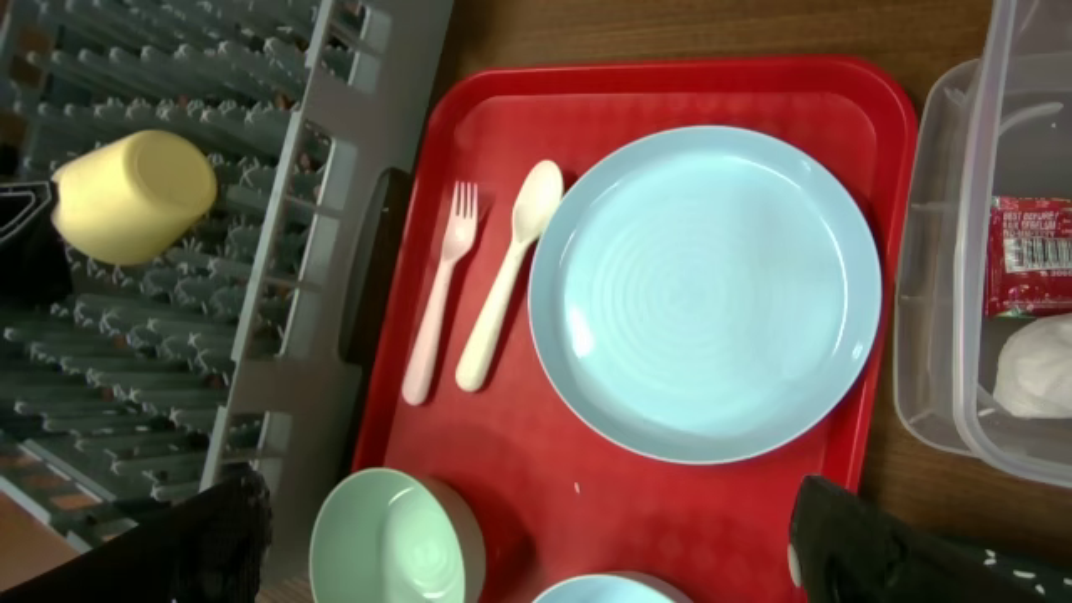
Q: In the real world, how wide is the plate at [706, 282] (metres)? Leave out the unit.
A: 0.18
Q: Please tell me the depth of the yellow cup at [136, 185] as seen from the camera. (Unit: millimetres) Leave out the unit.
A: 339
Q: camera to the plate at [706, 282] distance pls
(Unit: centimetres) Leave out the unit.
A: 30
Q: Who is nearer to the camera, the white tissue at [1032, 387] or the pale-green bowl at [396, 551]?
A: white tissue
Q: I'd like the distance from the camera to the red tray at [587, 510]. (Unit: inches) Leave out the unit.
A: 13
